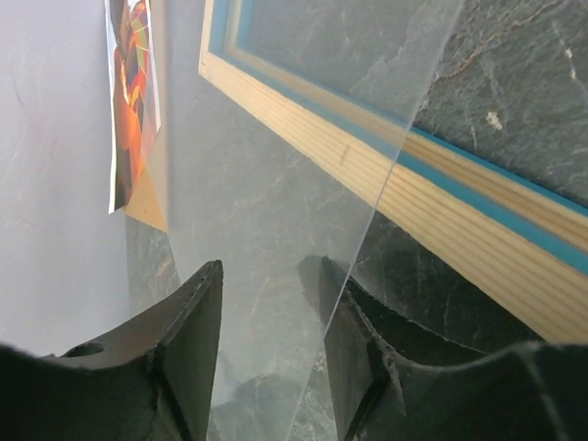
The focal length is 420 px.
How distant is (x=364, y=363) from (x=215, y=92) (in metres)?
0.240

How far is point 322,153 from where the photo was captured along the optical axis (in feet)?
0.446

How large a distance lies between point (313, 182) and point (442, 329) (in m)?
0.081

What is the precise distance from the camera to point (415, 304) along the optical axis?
132mm

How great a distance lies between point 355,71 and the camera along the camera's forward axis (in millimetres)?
151

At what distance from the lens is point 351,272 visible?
0.159 m

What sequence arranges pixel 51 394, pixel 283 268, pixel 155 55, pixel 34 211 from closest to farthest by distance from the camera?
pixel 51 394 → pixel 283 268 → pixel 155 55 → pixel 34 211

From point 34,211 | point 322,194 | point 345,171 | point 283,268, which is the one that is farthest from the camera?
point 34,211

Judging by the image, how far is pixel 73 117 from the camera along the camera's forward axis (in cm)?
68.7

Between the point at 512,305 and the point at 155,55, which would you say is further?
the point at 155,55

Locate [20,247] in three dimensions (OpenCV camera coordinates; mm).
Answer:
(-436, 43, 650)

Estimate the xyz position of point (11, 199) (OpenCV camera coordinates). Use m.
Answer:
(-0.446, -0.033, 0.644)

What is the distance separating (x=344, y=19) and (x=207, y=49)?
10.1 centimetres

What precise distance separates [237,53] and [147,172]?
0.272 m

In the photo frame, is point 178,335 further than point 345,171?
No

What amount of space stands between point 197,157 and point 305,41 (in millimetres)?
159

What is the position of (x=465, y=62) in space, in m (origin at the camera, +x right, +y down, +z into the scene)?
(0.045, -0.041, 0.113)

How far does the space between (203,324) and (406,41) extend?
3.99 inches

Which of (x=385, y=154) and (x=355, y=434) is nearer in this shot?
(x=355, y=434)

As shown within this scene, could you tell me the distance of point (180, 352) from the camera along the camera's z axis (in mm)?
76

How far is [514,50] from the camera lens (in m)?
0.101

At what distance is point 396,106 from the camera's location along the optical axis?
0.442ft

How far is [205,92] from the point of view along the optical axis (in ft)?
0.962
